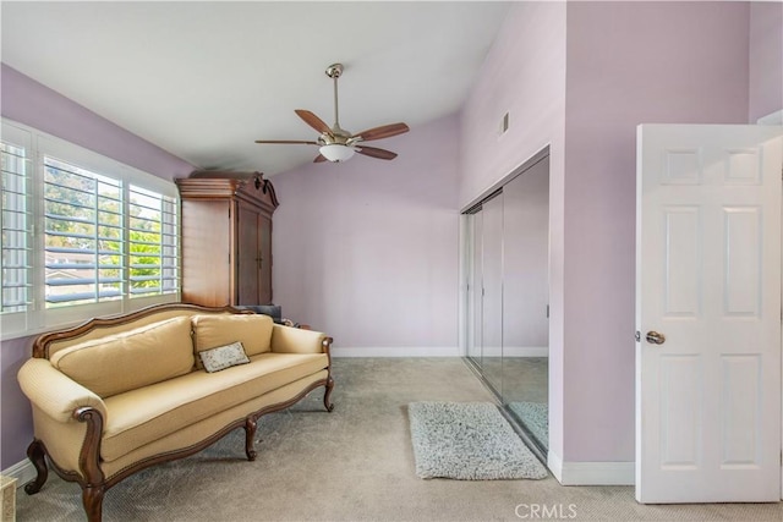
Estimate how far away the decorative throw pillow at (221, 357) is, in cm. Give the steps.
Endpoints: (201, 363), (246, 351)
True size ~ 35.6 cm
Apparent size = sqrt((246 - 201)**2 + (363 - 351)**2) = 47 px
Focal length ~ 340 px
Distance = focal length * true size / apparent size = 340 * 35.6 / 47 = 257.5 cm
